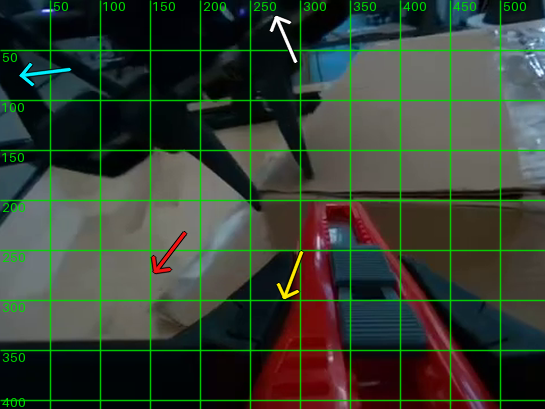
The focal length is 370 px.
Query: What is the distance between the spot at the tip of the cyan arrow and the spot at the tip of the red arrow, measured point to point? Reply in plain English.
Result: I get 46.4 cm.
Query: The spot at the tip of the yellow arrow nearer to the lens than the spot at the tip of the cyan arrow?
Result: yes
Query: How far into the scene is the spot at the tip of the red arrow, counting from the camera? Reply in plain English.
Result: It's about 40.6 cm away.
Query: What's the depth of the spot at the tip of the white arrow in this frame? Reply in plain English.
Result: About 19.5 cm.
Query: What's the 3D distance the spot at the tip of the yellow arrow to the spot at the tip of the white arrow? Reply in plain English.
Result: That's roughly 16.7 cm.
